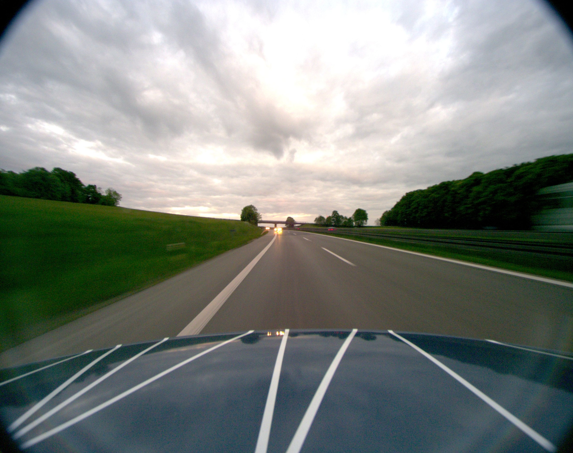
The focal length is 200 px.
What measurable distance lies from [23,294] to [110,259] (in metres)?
3.76

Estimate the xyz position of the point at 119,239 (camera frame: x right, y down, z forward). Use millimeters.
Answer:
(-7881, 516, 9421)

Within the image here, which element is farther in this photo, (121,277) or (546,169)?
(546,169)

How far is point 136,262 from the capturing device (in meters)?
7.35

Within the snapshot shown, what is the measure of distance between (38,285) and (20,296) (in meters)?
1.14

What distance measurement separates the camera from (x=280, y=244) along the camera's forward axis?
1884 cm

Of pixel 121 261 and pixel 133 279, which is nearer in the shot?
pixel 133 279

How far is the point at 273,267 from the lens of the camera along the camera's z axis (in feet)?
27.6

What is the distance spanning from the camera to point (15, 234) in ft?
21.1

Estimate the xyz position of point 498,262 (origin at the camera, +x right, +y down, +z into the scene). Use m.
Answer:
(7.59, 1.23, 7.26)

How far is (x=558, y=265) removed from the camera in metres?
5.34

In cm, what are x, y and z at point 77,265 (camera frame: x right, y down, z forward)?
(-654, 116, 627)

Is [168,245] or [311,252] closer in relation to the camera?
[168,245]

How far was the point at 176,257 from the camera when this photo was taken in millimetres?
9509

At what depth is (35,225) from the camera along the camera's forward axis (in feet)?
25.4

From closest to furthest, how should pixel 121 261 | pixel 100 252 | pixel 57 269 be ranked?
pixel 57 269 → pixel 121 261 → pixel 100 252

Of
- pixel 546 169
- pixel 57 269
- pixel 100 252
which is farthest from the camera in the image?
pixel 546 169

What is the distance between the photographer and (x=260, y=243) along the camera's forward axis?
20328 mm

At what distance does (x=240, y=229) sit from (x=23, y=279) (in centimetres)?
2924

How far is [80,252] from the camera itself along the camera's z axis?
688 cm

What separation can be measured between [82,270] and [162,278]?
2196 mm

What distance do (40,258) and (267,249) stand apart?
35.4 ft

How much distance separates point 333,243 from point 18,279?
16.3 meters
